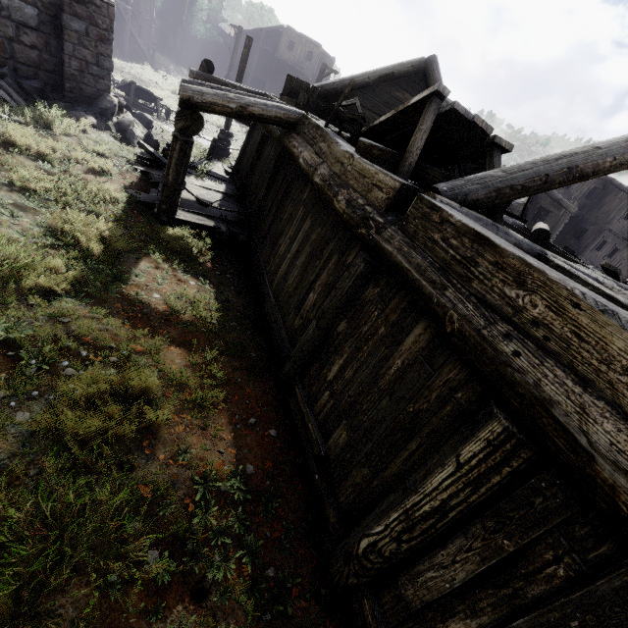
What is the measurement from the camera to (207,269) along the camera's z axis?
21.7ft

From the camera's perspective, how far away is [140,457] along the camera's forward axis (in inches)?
125

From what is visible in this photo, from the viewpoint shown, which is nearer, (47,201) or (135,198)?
(47,201)

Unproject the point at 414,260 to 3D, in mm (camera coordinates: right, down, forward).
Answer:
(987, -525, 3082)

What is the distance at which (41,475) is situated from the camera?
8.73ft

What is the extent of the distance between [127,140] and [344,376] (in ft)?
38.9

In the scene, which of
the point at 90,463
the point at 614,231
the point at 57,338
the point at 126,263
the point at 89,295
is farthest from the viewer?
the point at 614,231

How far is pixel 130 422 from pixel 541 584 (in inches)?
144

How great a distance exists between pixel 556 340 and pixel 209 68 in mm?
11477

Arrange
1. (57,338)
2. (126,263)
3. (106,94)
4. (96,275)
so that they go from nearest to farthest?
(57,338) < (96,275) < (126,263) < (106,94)

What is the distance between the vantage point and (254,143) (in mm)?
10227

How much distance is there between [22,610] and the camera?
1.99 metres

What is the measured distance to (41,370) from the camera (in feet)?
11.0

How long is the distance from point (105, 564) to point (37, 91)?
13178mm

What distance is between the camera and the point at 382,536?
2.68m

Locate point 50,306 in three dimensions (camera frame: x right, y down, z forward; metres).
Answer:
(-3.40, -0.09, 4.05)

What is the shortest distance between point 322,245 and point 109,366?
10.9ft

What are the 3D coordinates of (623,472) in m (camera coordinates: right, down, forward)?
(1.54, 0.79, 1.56)

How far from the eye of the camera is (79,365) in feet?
11.8

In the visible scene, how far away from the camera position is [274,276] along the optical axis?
6.33m

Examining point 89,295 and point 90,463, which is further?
point 89,295

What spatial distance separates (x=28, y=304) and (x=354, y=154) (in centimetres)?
472

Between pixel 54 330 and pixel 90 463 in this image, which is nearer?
pixel 90 463
